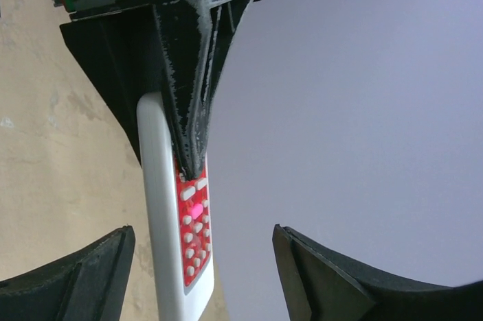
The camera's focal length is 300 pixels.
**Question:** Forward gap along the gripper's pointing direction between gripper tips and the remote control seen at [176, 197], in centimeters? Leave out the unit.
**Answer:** 1.1

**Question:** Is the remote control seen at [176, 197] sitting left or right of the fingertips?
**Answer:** left

